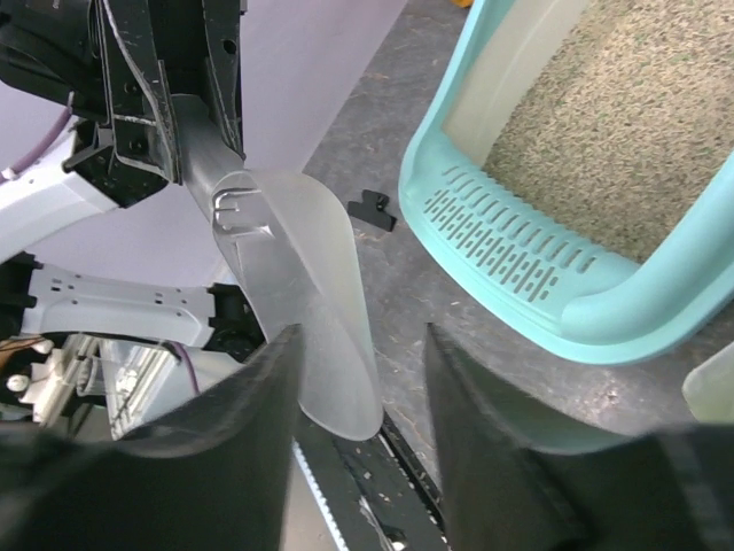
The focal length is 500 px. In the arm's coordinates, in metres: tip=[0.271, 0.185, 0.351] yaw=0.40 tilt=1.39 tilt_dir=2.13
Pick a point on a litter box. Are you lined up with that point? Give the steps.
Litter box: at (606, 309)
Spot straight below the gripper: (657, 434)
Gap right in the picture ≈ 0.014 m, ignoring height (the point only appears left of the landing spot because of the viewpoint)
Gap up in the picture ≈ 0.067 m
Picture right, in the arm's axes = (cos(yaw), sin(yaw)) = (cos(0.40), sin(0.40)) = (0.921, 0.389)
Picture up, in the arm's axes = (-sin(yaw), cos(yaw)) = (-0.389, 0.921)
Move = gap right × picture right + gap up × picture up = 0.014 × (0.921, 0.389) + 0.067 × (-0.389, 0.921) = (-0.013, 0.067) m
Goal = tip + move = (0.271, 0.185) + (-0.013, 0.067) = (0.258, 0.252) m
Length of the move = √((-0.013)² + 0.067²) = 0.068 m
Lined up (within 0.02 m)? 0.068 ≥ 0.02, so no
